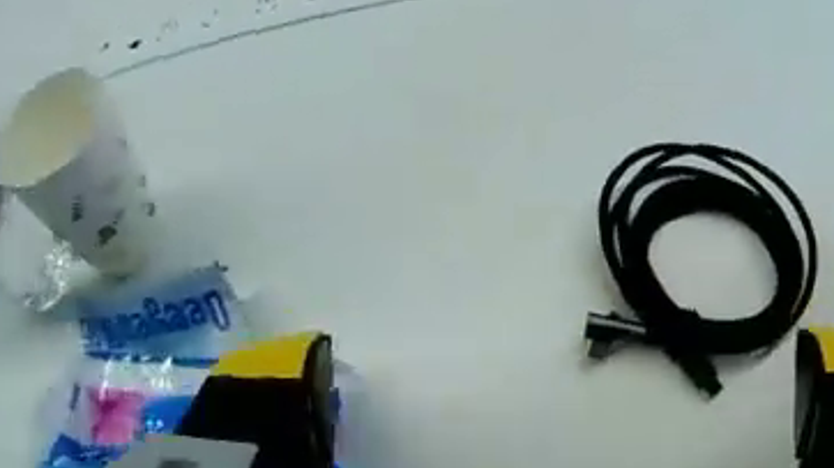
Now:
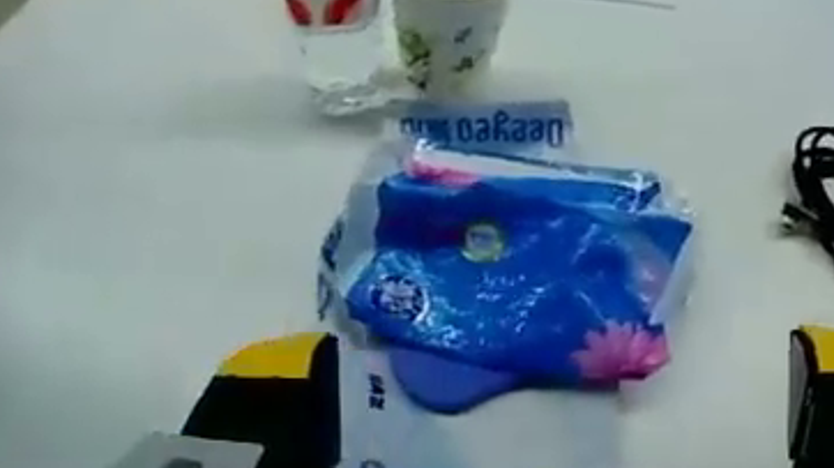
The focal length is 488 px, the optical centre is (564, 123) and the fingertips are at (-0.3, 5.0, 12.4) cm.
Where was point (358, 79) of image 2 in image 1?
[27, 278]
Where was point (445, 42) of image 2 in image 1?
[68, 224]
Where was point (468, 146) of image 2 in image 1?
[138, 348]
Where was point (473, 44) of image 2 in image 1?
[99, 213]
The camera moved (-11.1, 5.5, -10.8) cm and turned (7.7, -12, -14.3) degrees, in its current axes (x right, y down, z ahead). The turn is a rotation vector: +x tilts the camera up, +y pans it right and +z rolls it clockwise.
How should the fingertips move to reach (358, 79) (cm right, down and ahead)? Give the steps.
Match in image 1: (27, 278)
Lens distortion: too large to triangulate
Estimated depth ≈ 26.4 cm
Right of the camera ≈ -12.0 cm
Down from the camera ≈ -2.6 cm
From the fingertips = (right, down, depth) - fingertips = (-12.0, -2.6, 26.4) - (-0.3, 5.0, 12.4) = (-11.7, -7.6, 14.0) cm
Between the fingers? no
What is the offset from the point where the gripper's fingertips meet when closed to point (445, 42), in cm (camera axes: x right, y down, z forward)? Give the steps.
Match in image 1: (68, 224)
Lens distortion: too large to triangulate
Estimated depth ≈ 25.6 cm
Right of the camera ≈ -6.4 cm
Down from the camera ≈ -4.4 cm
From the fingertips = (right, down, depth) - fingertips = (-6.4, -4.4, 25.6) - (-0.3, 5.0, 12.4) = (-6.1, -9.4, 13.2) cm
Between the fingers? no
